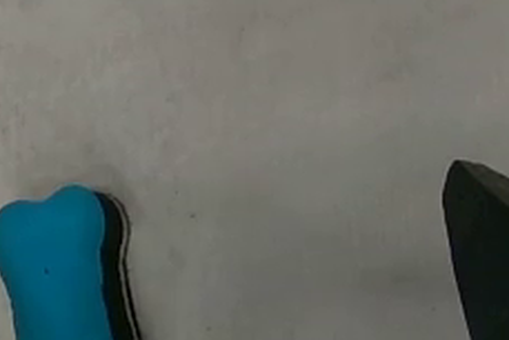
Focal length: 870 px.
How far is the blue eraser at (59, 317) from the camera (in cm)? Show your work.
True span ≈ 3.5 cm
Endpoints: (14, 325), (132, 305)
Span in the image = sqrt((132 - 14)^2 + (325 - 305)^2) = 120 px
Depth = focal length * true span / span in the image = 870 * 3.5 / 120 = 25.4 cm
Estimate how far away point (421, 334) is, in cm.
24.0
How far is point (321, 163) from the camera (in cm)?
26.0
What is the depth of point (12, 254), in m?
0.260
